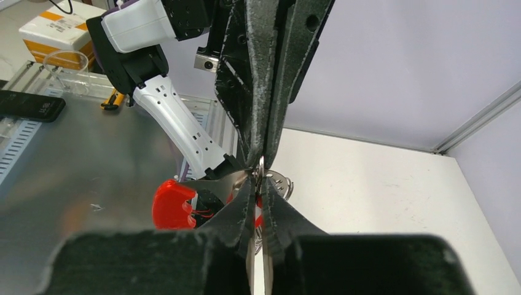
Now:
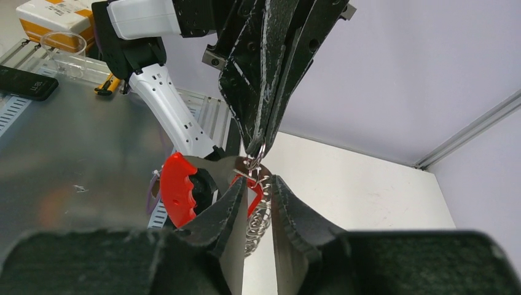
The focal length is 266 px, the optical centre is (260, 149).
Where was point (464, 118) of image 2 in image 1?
[484, 97]
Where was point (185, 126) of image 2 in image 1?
[194, 137]
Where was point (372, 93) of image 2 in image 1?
[383, 81]
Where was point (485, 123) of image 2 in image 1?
[507, 101]
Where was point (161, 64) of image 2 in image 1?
[164, 75]
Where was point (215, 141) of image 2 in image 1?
[226, 148]
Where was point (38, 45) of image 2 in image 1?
[42, 66]
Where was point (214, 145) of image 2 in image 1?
[225, 154]
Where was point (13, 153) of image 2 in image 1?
[30, 178]
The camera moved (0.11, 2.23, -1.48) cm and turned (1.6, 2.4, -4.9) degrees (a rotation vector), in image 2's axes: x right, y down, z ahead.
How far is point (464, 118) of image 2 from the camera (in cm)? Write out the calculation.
Match in image 1: (484, 97)
Lens distortion: small
Without the rotation = (484, 97) rotated by (-1.6, -2.4, 4.9) degrees = (468, 124)
Parallax in y = 124 - 118 = 6 px, too small to triangulate
Estimated depth ≈ 79.2 cm
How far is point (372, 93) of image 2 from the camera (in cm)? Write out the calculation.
Match in image 1: (383, 81)
Lens distortion: small
Without the rotation = (383, 81) rotated by (-1.6, -2.4, 4.9) degrees = (374, 100)
Parallax in y = 100 - 93 = 7 px, too small to triangulate
Estimated depth ≈ 74.1 cm
